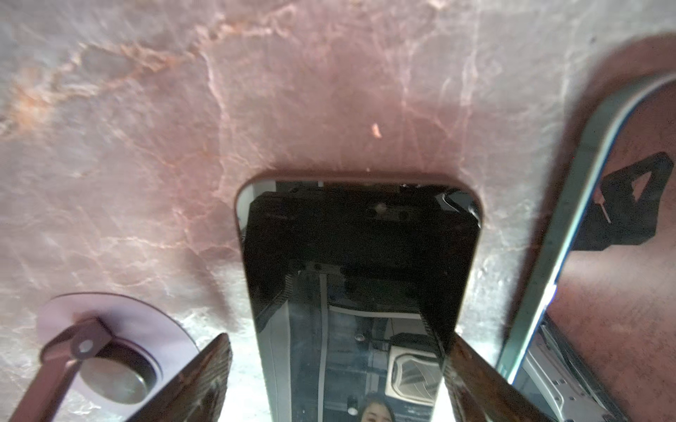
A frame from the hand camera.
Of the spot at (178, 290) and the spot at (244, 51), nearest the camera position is the spot at (244, 51).
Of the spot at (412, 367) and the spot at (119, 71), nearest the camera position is the spot at (119, 71).
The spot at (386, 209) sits 72 millimeters from the camera.
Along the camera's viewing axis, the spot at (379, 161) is 72 millimeters out.
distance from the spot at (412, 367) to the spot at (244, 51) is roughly 117 millimeters
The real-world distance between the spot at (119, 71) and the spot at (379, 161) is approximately 79 millimeters.
